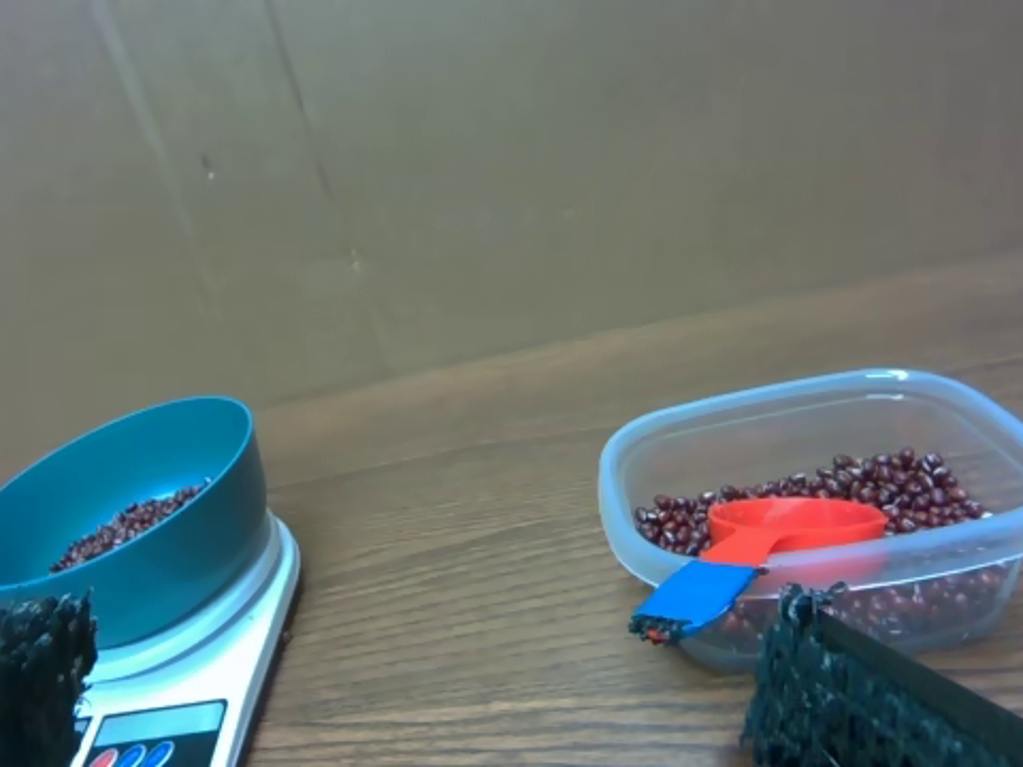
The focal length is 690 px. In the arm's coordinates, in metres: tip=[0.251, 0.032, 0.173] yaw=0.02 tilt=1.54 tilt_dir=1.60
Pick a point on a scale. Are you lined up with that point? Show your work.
Scale: pixel (169, 710)
Going straight down, the gripper lands: below the picture
Offset right in the picture ~ -0.176 m
Offset up in the picture ~ 0.151 m
Picture right, in the arm's axes = (cos(yaw), sin(yaw)) = (cos(0.02), sin(0.02)) = (1.000, 0.020)
Picture up, in the arm's axes = (-sin(yaw), cos(yaw)) = (-0.020, 1.000)
Move = offset right * picture right + offset up * picture up = -0.176 * (1.000, 0.020) + 0.151 * (-0.020, 1.000) = (-0.179, 0.147) m
Target = tip + move = (0.251, 0.032) + (-0.179, 0.147) = (0.072, 0.179) m
Distance to move = sqrt((-0.179)**2 + 0.147**2) = 0.232 m
Lined up (within 0.02 m)? 0.232 >= 0.02, so no
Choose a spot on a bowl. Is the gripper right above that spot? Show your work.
Bowl: pixel (184, 444)
Going straight down, the gripper lands: below the picture
Offset right in the picture ~ -0.200 m
Offset up in the picture ~ 0.312 m
Picture right, in the arm's axes = (cos(yaw), sin(yaw)) = (cos(0.02), sin(0.02)) = (1.000, 0.020)
Picture up, in the arm's axes = (-sin(yaw), cos(yaw)) = (-0.020, 1.000)
Move = offset right * picture right + offset up * picture up = -0.200 * (1.000, 0.020) + 0.312 * (-0.020, 1.000) = (-0.206, 0.308) m
Target = tip + move = (0.251, 0.032) + (-0.206, 0.308) = (0.045, 0.340) m
Distance to move = sqrt((-0.206)**2 + 0.308**2) = 0.371 m
Lined up (within 0.02 m)? 0.371 >= 0.02, so no
